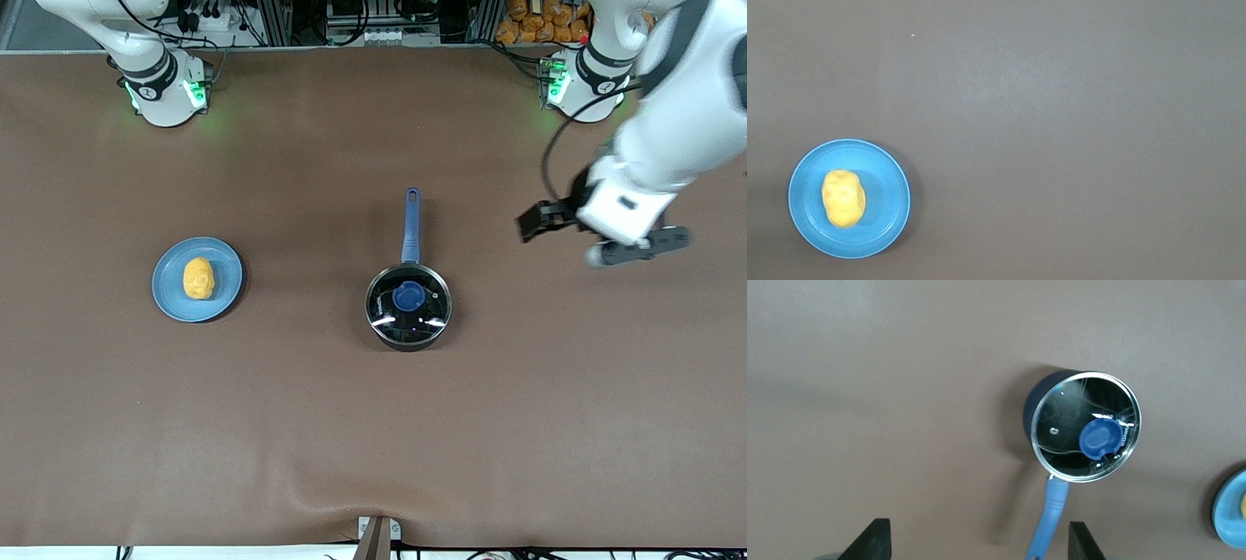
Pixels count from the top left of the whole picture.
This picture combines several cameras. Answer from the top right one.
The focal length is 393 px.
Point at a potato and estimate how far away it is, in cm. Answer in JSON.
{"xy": [842, 197], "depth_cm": 60.1}
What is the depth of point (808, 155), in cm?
63.1
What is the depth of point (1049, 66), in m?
0.631
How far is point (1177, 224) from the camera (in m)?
0.663
